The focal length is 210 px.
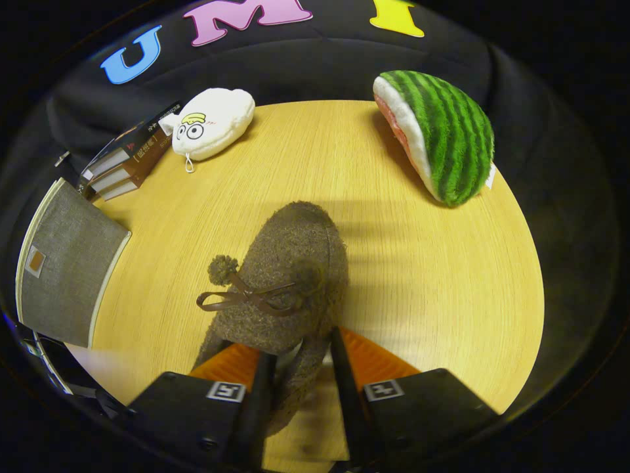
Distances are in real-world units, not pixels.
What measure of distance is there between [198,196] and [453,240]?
35.2cm

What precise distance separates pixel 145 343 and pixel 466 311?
1.267 ft

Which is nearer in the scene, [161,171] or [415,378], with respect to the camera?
[415,378]

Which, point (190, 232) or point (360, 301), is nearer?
point (360, 301)

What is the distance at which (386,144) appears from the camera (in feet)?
0.988

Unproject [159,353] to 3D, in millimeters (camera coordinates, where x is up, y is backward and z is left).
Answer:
(-164, -175, 191)

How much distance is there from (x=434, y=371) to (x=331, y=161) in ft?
0.976

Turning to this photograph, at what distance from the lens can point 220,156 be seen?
1.118 ft

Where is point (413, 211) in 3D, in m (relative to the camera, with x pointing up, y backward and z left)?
(0.034, -0.231, -0.114)

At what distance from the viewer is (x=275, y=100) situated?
521 mm

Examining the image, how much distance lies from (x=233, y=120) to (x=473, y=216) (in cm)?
39.7

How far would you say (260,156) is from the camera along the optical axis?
0.321m

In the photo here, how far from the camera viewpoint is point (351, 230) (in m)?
0.228

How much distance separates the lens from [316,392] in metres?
0.142

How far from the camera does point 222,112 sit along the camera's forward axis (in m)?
0.285

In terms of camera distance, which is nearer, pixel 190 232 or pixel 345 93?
pixel 190 232

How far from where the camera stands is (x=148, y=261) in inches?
9.66

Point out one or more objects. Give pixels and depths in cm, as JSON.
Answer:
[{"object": "table", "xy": [439, 276], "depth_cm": 18.9}]
